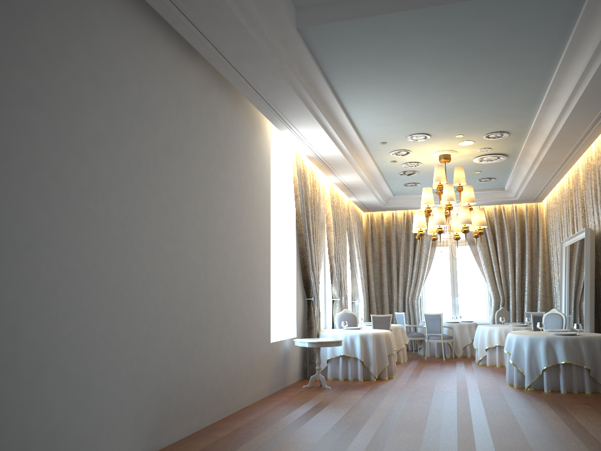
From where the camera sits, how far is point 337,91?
24.2ft

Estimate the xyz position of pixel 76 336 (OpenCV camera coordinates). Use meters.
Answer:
(-1.69, 0.83, 3.92)

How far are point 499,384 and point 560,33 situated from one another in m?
5.59

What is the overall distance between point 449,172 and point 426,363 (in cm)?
438

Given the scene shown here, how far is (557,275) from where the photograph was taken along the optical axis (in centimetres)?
1310

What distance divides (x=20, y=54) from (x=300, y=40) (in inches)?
122

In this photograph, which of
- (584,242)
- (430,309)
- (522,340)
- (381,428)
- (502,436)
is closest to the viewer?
(502,436)

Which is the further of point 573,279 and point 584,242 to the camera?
point 573,279

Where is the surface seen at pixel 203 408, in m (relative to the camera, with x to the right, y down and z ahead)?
(-1.08, 2.04, 5.81)

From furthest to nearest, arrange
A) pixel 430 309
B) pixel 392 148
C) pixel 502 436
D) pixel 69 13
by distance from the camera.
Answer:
pixel 430 309 > pixel 392 148 > pixel 502 436 > pixel 69 13

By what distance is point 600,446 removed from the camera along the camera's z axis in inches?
195

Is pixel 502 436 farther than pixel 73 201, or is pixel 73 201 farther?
pixel 502 436

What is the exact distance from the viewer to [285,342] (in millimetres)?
8680

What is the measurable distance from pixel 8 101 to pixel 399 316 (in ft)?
38.0

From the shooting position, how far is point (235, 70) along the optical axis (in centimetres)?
609

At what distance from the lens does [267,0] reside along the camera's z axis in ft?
16.5

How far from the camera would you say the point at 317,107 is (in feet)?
24.3

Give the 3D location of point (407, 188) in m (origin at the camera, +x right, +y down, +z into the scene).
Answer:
(2.79, -0.98, 13.64)

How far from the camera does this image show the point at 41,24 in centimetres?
373

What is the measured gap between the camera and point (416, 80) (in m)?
7.02

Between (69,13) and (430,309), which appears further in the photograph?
(430,309)

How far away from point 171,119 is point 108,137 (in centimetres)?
112

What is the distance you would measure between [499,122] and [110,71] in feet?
21.4
